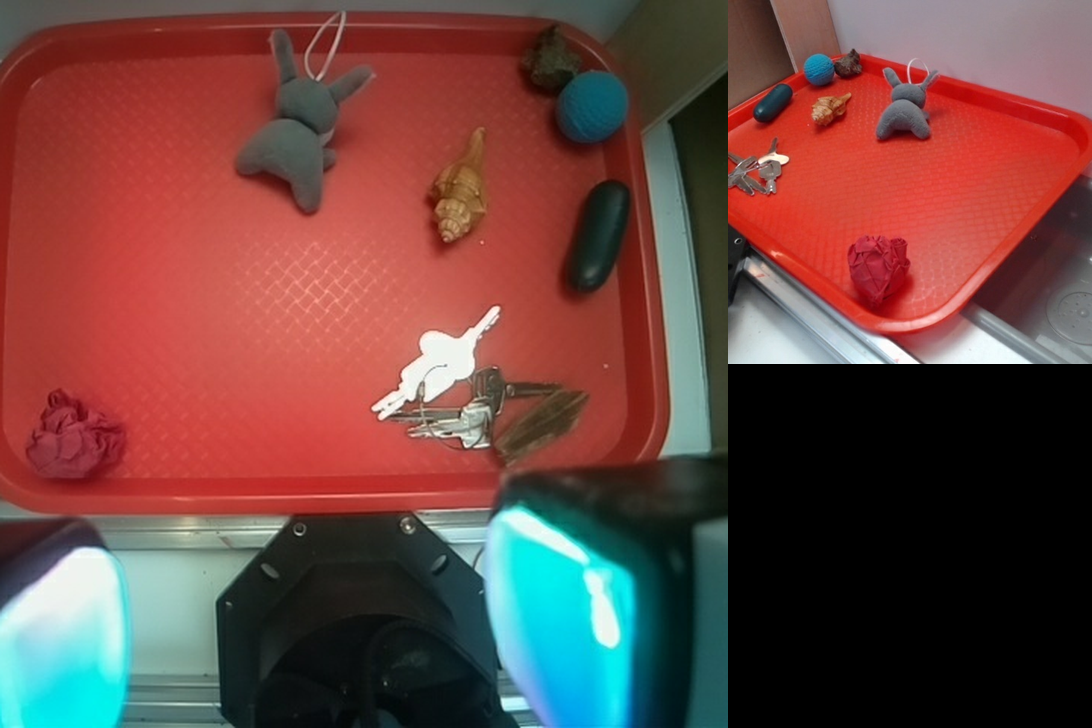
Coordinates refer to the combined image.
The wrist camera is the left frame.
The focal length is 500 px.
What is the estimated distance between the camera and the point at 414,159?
1.047 feet

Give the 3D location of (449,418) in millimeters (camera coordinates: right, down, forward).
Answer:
(51, 33, 305)

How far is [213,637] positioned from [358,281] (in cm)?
22.8

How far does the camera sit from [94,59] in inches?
11.86

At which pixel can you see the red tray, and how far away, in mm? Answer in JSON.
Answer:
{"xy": [305, 380], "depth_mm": 298}

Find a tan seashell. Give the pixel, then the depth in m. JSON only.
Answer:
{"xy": [460, 187], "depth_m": 0.291}

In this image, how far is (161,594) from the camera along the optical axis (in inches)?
10.92

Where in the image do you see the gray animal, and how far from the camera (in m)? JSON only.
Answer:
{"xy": [296, 125], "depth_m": 0.280}

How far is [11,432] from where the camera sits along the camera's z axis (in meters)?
0.27

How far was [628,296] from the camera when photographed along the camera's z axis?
12.66 inches

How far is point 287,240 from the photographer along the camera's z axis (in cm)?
30.5

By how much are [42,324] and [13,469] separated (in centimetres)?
8.8

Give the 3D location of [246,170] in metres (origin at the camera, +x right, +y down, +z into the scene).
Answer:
(-0.071, -0.118, 0.300)

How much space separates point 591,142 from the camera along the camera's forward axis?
1.065 ft

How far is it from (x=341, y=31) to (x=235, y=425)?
25.7 centimetres

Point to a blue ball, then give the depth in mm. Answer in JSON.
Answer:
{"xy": [591, 107], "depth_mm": 309}

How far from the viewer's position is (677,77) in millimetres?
293

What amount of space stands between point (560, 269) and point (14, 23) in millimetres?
387
